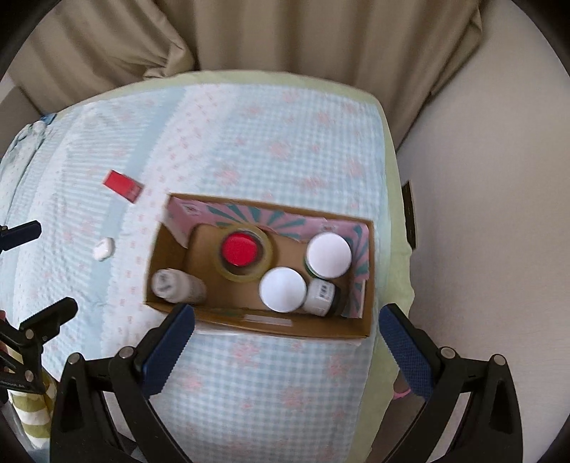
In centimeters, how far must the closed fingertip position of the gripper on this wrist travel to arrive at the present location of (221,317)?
16.0

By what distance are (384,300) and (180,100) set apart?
0.652 metres

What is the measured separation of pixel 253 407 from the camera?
10.86 inches

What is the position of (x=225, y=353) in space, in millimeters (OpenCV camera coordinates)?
(-96, 176, 306)

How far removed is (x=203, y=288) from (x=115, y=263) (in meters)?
0.203

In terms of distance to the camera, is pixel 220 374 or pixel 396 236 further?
pixel 396 236

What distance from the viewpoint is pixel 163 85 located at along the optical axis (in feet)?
1.514

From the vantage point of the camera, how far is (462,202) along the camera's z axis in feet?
1.254

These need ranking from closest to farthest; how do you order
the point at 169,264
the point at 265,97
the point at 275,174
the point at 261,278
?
the point at 169,264, the point at 261,278, the point at 275,174, the point at 265,97

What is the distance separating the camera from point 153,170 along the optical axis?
38.5 centimetres

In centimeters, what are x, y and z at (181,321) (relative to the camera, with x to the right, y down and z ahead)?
(-4.8, 3.7, 9.0)

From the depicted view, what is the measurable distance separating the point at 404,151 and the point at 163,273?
0.789 meters

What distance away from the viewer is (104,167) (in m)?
0.379

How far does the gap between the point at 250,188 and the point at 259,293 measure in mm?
183

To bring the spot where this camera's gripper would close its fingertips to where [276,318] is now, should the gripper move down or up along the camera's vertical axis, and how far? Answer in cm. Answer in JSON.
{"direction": "down", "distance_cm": 6.7}

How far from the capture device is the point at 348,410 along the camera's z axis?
275 mm

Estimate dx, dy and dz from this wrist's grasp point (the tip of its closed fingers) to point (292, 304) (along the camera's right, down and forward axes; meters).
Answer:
(0.008, 0.051, 0.169)

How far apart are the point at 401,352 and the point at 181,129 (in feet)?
1.769

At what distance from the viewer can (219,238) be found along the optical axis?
1.047ft

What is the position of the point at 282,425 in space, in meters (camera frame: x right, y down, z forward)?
(-0.006, 0.298, 0.266)

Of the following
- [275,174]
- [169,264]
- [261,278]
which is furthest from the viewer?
[275,174]

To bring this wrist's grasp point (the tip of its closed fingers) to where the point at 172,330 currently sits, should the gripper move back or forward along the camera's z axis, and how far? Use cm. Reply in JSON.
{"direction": "back", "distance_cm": 4.8}

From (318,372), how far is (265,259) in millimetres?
196

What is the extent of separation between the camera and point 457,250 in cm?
38.4

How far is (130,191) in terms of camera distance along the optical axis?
34.5 centimetres

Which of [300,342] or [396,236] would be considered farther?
[396,236]

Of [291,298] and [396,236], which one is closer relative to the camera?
[291,298]
